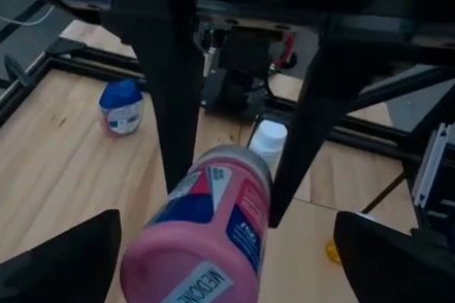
[request] Given the pink bottle seen at x=193, y=259, is the blue-capped bottle seen at x=122, y=100 left or right of it in the image?
[reply] left
[request] Answer farther or closer: relative to the camera, which way must the blue-capped bottle seen at x=122, y=100 move to reach the pink bottle seen at x=193, y=259?
[reply] closer
[request] Relative to the photo, should the blue-capped bottle seen at x=122, y=100 be pushed down or up so it arrives at the pink bottle seen at x=193, y=259?
[reply] down
[request] Is the blue-capped bottle seen at x=122, y=100 too wide for gripper fingers that max out at 3 centimetres? Reply YES or NO.
[reply] YES
